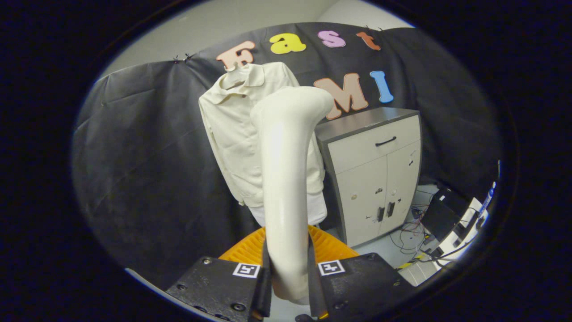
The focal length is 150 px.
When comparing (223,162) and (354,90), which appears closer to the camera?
(223,162)

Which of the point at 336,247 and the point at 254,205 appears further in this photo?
the point at 254,205

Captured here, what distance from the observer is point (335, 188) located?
54.9 centimetres

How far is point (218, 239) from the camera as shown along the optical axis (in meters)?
0.610

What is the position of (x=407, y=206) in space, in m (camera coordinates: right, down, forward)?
(0.756, 0.292, 0.672)

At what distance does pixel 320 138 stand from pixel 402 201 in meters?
0.656

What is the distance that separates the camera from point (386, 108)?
0.676 meters

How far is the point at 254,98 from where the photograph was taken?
0.417 meters

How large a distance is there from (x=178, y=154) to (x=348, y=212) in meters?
0.871

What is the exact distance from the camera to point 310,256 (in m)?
0.081

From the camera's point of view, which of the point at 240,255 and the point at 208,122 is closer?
the point at 240,255

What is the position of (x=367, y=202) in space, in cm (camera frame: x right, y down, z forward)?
(37.1, 19.2, 60.3)

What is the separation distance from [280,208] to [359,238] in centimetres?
92.3

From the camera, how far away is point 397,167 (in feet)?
1.752

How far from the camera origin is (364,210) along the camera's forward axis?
2.058ft

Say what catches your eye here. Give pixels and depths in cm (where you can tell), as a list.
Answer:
- cream shirt (232, 129): 45.9 cm
- black cloth wall (147, 147)
- pale floor (380, 248): 78.5 cm
- grey-topped cabinet (375, 174): 53.8 cm

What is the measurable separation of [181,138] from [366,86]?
114.4 cm

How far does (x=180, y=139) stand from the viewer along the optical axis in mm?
577
